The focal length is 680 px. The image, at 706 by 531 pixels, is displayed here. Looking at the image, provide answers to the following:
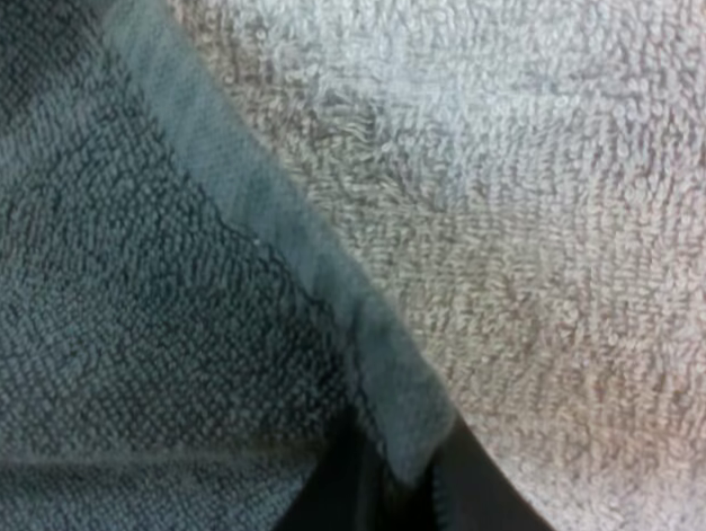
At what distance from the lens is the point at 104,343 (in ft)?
0.461

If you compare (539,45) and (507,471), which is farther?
(507,471)

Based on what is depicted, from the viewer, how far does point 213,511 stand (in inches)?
5.70

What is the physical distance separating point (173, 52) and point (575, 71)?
7.4cm

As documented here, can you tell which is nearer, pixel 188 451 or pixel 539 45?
pixel 539 45

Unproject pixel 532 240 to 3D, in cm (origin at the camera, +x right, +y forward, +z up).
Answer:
(3.4, 13.1, 0.5)

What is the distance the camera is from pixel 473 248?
133mm

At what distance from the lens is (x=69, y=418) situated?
14.3 cm

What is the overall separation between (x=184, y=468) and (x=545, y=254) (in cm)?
8.6

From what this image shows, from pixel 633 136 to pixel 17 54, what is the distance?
0.115 meters

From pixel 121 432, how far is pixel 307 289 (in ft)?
0.164

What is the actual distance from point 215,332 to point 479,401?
56 mm

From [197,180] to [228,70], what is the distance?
22 millimetres

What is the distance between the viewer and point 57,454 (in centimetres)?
14.4

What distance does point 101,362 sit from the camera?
141 millimetres

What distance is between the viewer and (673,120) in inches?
4.77

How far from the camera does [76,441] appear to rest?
0.472ft

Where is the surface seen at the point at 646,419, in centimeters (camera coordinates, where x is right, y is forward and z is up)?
(5.8, 13.6, -3.1)

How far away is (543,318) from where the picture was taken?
0.134 metres

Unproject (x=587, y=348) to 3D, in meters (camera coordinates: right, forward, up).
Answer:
(0.046, 0.135, -0.016)
